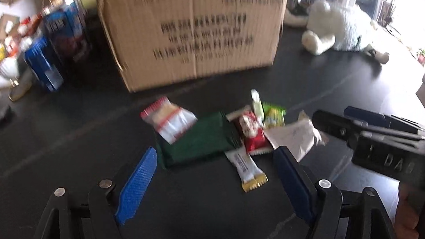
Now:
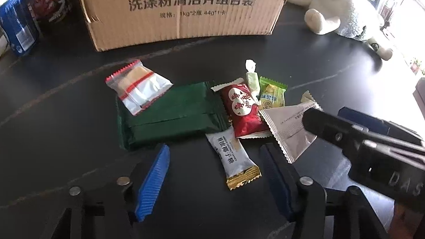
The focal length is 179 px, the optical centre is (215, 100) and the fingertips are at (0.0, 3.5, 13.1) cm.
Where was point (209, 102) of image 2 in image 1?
[225, 129]
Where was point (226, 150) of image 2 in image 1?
[240, 162]
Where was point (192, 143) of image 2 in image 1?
[215, 160]
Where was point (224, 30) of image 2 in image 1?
[232, 67]
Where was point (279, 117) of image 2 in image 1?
[279, 135]
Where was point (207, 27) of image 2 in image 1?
[218, 66]
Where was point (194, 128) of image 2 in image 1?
[215, 149]
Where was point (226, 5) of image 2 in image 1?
[231, 47]
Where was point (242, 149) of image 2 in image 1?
[252, 161]
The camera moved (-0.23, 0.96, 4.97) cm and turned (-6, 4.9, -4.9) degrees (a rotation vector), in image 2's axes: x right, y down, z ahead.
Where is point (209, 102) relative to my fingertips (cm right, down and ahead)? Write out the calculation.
Same point in image 1: (225, 129)
Lens distortion: small
Corrected for the turn = (225, 129) rotated by (6, -4.9, 4.9) degrees = (208, 110)
Disparity in y = 110 - 102 = 8 px, too small to triangulate
Estimated depth: about 15.6 cm
Right of the camera = (x - centre x) * depth / focal length = (209 - 215) * 15.6 / 179 = -0.5 cm
Down from the camera = (y - centre y) * depth / focal length = (102 - 100) * 15.6 / 179 = 0.2 cm
Offset = (right, down, depth) - fingertips = (-0.5, 0.2, 15.6) - (0.0, 3.5, 13.1) = (-0.5, -3.3, 2.5) cm
Between the fingers? no
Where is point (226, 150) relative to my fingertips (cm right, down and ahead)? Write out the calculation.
Same point in image 1: (240, 162)
Lens distortion: small
Corrected for the turn = (240, 162) rotated by (6, -4.9, 4.9) degrees = (220, 143)
Disparity in y = 143 - 150 = -7 px, too small to triangulate
Estimated depth: about 13.3 cm
Right of the camera = (x - centre x) * depth / focal length = (226 - 215) * 13.3 / 179 = 0.8 cm
Down from the camera = (y - centre y) * depth / focal length = (150 - 100) * 13.3 / 179 = 3.7 cm
Offset = (right, down, depth) - fingertips = (0.8, 3.7, 13.3) - (0.0, 3.5, 13.1) = (0.8, 0.2, 0.2) cm
Between the fingers? yes
